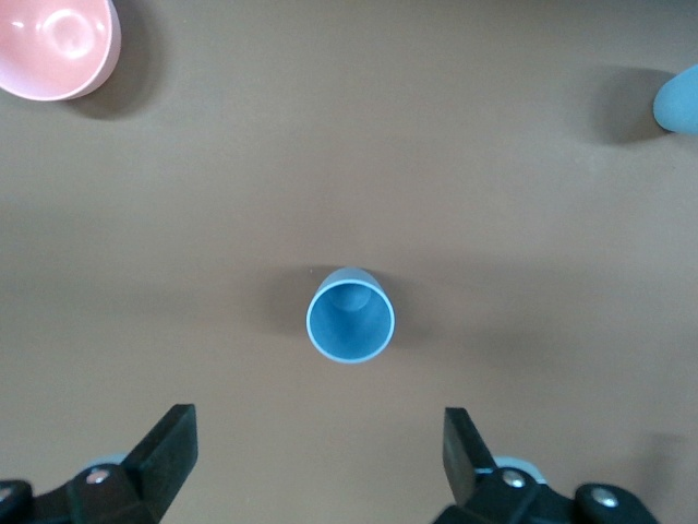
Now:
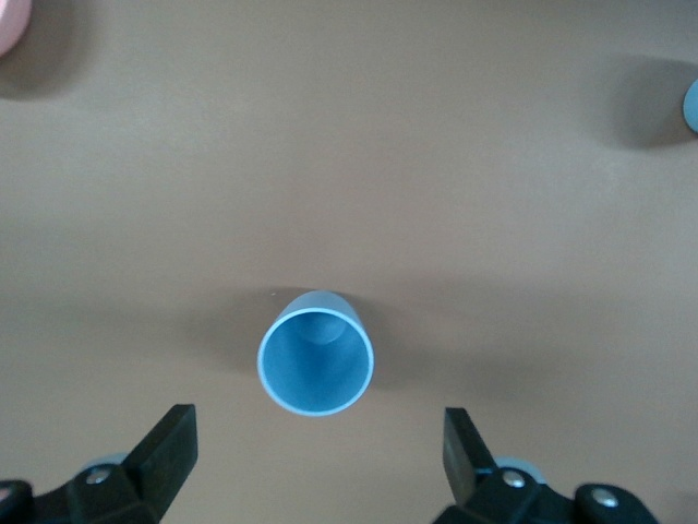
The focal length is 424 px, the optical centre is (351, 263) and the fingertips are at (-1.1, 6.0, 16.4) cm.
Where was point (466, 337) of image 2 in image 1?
[471, 305]
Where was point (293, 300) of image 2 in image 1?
[329, 275]
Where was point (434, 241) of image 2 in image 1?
[443, 226]
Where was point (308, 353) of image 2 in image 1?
[340, 319]
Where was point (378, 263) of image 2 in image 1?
[398, 244]
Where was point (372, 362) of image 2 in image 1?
[393, 322]
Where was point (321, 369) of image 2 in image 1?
[350, 332]
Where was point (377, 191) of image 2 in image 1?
[396, 185]
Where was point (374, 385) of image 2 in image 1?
[394, 345]
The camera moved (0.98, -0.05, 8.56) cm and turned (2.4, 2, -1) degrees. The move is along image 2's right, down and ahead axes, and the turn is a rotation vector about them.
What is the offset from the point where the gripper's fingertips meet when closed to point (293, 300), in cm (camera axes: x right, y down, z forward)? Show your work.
Same point in image 1: (329, 275)
Lens distortion: small
Corrected for the turn = (329, 275) rotated by (-2.4, -2, 1) degrees = (314, 292)
Parallax in x = 314 - 293 = 21 px
Pixels from centre = 314 - 351 = -37 px
Depth = (focal length * move right - pixels from centre * move ahead) / parallax = (424 * 0.98 - (-37) * 8.56) / 21 = (415.52 - (-316.72)) / 21 = 732.24 / 21 = 34.9 cm
Right of the camera = (x - centre x) * depth / focal length = (293 - 351) * 34.9 / 424 = -4.8 cm
Down from the camera = (y - centre y) * depth / focal length = (300 - 263) * 34.9 / 424 = 3.0 cm
Offset = (right, down, depth) - fingertips = (-4.8, 3.0, 34.9) - (-1.1, 6.0, 16.4) = (-3.7, -3.0, 18.5) cm
Between the fingers? no
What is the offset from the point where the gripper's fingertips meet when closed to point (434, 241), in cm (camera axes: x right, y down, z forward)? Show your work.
Same point in image 1: (443, 226)
Lens distortion: small
Corrected for the turn = (443, 226) rotated by (-2.4, -2, 1) degrees = (428, 246)
Parallax in x = 428 - 434 = -6 px, too small to triangulate
Depth by eye ~ 38.4 cm
Right of the camera = (x - centre x) * depth / focal length = (434 - 351) * 38.4 / 424 = 7.5 cm
Down from the camera = (y - centre y) * depth / focal length = (241 - 263) * 38.4 / 424 = -2.0 cm
Offset = (right, down, depth) - fingertips = (7.5, -2.0, 38.4) - (-1.1, 6.0, 16.4) = (8.6, -8.0, 22.0) cm
Between the fingers? no
